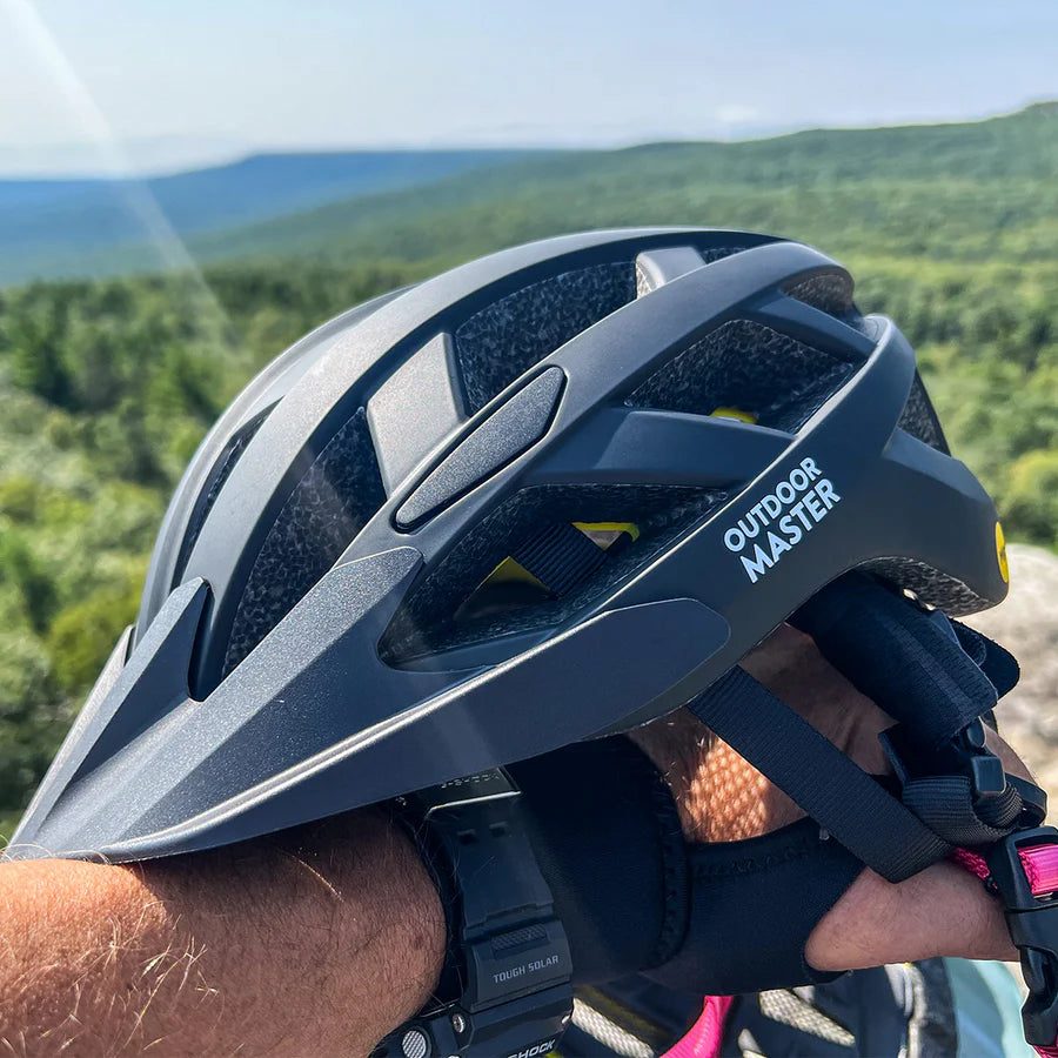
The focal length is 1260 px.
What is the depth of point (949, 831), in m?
0.384
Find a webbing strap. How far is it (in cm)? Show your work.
Location: (818, 777)
Opposite edges: (710, 688), (926, 866)
Span in pixels = √((926 − 710)² + (866 − 688)²) = 280 px
Actual span ≈ 8.5 cm
Depth = focal length × actual span / span in pixels = 1260 × 8.5 / 280 = 38.2 cm
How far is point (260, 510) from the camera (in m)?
0.392
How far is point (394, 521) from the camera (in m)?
0.380
